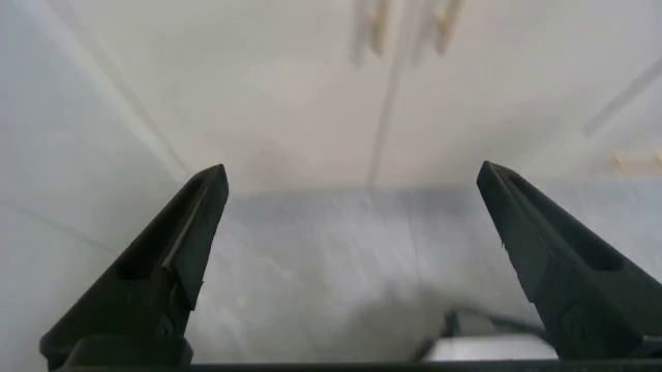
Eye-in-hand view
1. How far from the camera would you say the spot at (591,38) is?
Roughly 45.5 cm from the viewpoint.
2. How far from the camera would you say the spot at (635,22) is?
Roughly 43.6 cm from the viewpoint.
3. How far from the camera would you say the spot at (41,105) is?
Roughly 35.8 cm from the viewpoint.
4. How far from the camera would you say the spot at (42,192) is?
Roughly 35.6 cm from the viewpoint.
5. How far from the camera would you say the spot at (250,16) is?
Roughly 38.5 cm from the viewpoint.
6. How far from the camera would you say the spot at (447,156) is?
Roughly 70.4 cm from the viewpoint.
